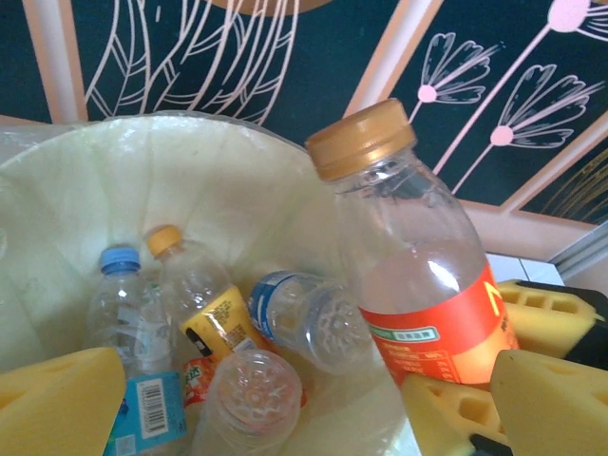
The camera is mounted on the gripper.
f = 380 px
Query: Someone meant to say 'the right one' of the yellow cap at (376, 132) and the blue cap at (117, 258), as the camera sees them, but said 'the left one' by mistake. Which did they intend, the yellow cap at (376, 132) or the blue cap at (117, 258)?
Result: The yellow cap.
Query: Towing the blue cap at (117, 258) and the yellow cap at (376, 132) away from the lens together, is the yellow cap at (376, 132) the trailing one?
Result: Yes.
Query: The blue cap at (117, 258) never gets reached by a sideways scan starting at the image centre if the scan goes which way, left or right?
Result: Right.
